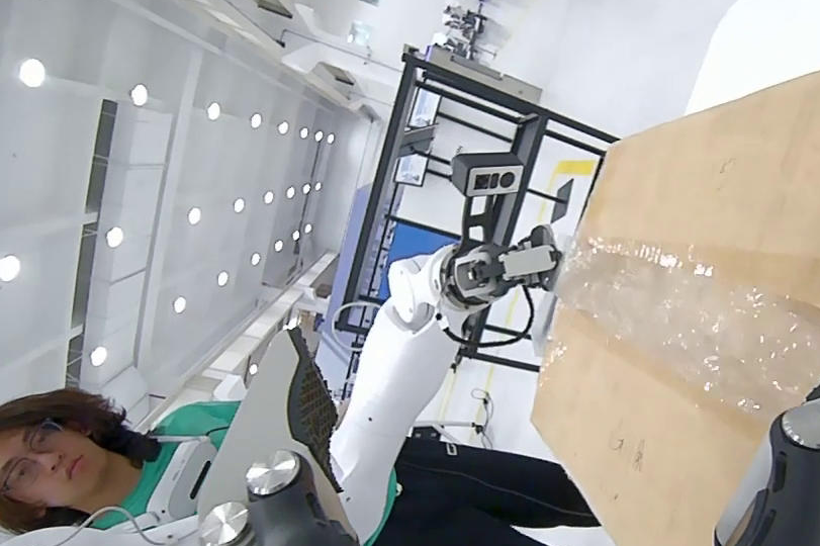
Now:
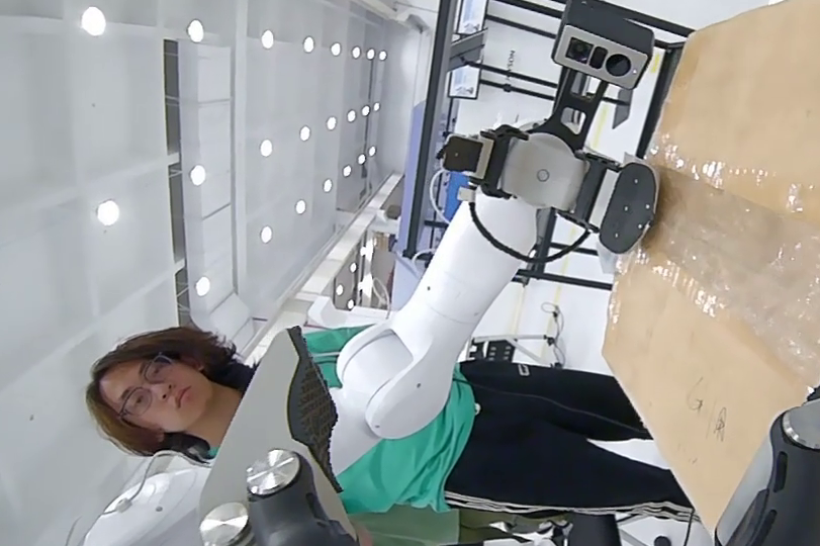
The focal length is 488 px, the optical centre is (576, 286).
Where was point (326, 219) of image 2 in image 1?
[248, 294]
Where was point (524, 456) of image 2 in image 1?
[442, 545]
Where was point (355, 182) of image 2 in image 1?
[285, 258]
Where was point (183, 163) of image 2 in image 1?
[101, 223]
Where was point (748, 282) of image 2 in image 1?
[656, 326]
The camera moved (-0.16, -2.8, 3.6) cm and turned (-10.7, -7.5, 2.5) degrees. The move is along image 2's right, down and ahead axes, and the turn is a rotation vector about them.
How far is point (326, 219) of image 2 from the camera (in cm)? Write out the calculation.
Same point in image 1: (248, 294)
Lens distortion: small
Corrected for the turn = (248, 294) rotated by (10.7, 7.5, -2.5) degrees = (329, 217)
Shift in x = 329 − 326 = 3 px, too small to triangulate
Depth ≈ 563.6 cm
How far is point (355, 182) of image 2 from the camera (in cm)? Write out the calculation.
Same point in image 1: (285, 258)
Lens distortion: small
Corrected for the turn = (285, 258) rotated by (10.7, 7.5, -2.5) degrees = (357, 180)
Shift in x = 357 − 355 = 2 px, too small to triangulate
Depth ≈ 581.9 cm
